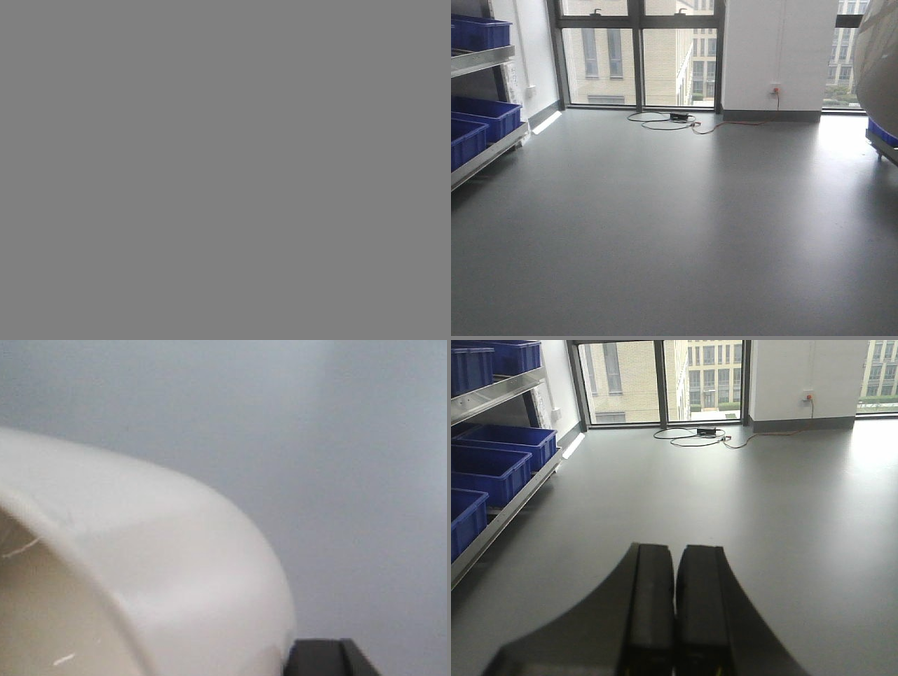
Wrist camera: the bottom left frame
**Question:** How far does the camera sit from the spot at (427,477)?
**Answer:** 141.4 cm

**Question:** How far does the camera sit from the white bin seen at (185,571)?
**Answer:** 9.4 cm

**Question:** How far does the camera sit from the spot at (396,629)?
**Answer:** 115.2 cm

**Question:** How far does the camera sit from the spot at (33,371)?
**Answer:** 177.6 cm

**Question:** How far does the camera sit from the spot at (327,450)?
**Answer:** 149.5 cm

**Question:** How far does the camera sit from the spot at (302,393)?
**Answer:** 165.0 cm

